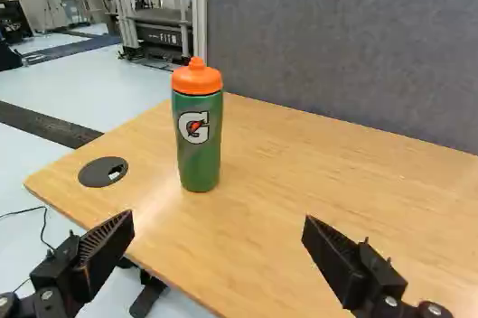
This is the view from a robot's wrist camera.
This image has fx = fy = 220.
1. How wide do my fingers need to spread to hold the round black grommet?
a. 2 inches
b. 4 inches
b
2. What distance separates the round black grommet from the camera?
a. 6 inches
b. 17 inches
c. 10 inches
b
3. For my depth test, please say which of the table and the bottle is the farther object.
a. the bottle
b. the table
b
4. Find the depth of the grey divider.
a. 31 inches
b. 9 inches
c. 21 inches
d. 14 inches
c
